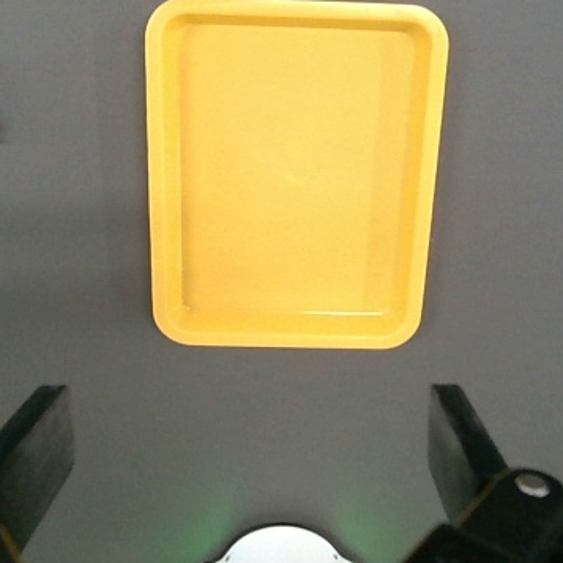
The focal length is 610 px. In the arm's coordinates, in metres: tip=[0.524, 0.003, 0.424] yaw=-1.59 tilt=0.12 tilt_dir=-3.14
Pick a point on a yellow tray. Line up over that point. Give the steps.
Yellow tray: at (298, 171)
Spot straight below the gripper: (261, 149)
Gap right in the image ≈ 0.035 m
Gap up in the image ≈ -0.021 m
Image right, in the arm's axes = (cos(yaw), sin(yaw)) = (cos(-1.59), sin(-1.59)) = (-0.019, -1.000)
Image up, in the arm's axes = (-sin(yaw), cos(yaw)) = (1.000, -0.019)
Move = gap right × image right + gap up × image up = 0.035 × (-0.019, -1.000) + (-0.021) × (1.000, -0.019) = (-0.022, -0.035) m
Target = tip + move = (0.524, 0.003) + (-0.022, -0.035) = (0.502, -0.032) m
Length of the move = √((-0.022)² + (-0.035)²) = 0.041 m
Lined up before moving (within 0.02 m)? 0.041 ≥ 0.02, so no
